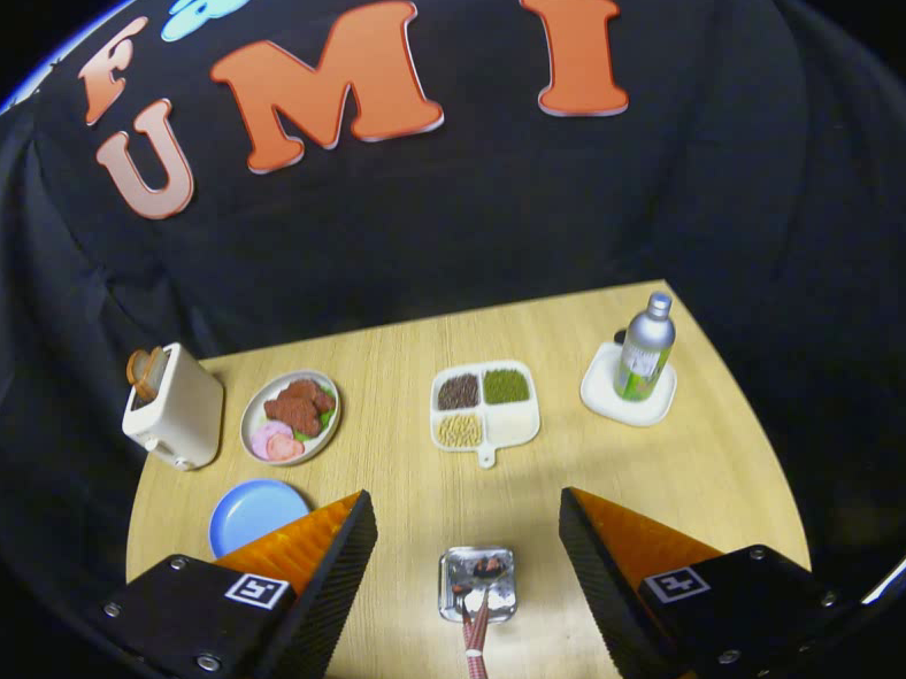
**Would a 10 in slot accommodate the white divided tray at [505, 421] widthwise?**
Yes

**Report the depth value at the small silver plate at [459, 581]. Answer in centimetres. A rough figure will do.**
About 32 cm

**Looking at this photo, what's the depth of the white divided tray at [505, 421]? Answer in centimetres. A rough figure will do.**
About 52 cm

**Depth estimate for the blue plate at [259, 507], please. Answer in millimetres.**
About 462 mm

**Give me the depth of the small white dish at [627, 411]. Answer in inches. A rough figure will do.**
About 19 in

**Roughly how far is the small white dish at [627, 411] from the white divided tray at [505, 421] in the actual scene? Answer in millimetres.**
About 174 mm

